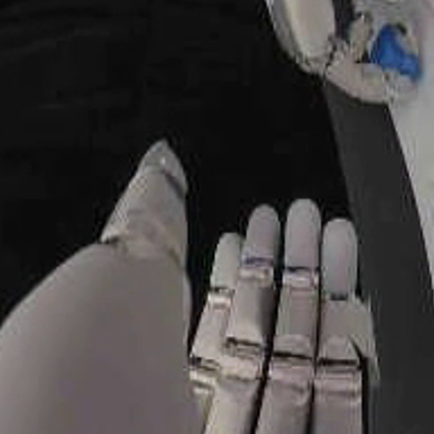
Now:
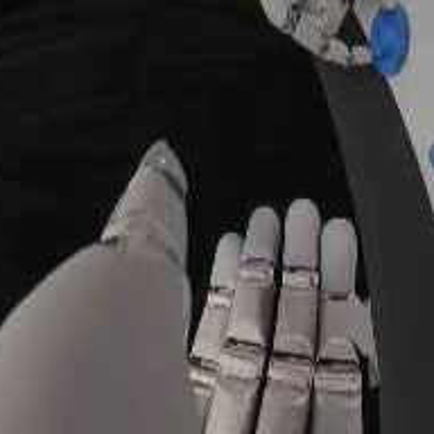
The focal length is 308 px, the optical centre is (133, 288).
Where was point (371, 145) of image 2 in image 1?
[367, 156]
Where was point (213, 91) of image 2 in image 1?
[216, 92]
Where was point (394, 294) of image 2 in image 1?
[388, 298]
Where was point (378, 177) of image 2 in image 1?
[372, 187]
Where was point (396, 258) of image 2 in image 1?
[386, 266]
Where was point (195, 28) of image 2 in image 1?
[200, 28]
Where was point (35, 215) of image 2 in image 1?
[38, 208]
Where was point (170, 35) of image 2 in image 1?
[175, 33]
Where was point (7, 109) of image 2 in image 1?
[12, 102]
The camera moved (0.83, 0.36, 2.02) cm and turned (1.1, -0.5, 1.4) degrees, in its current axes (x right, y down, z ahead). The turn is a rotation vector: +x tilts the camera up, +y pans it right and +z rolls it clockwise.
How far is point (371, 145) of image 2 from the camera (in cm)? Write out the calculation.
Match in image 1: (367, 156)
Lens distortion: too large to triangulate
Estimated depth ≈ 30.0 cm
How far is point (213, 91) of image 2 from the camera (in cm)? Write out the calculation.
Match in image 1: (216, 92)
Lens distortion: too large to triangulate
Estimated depth ≈ 78.4 cm
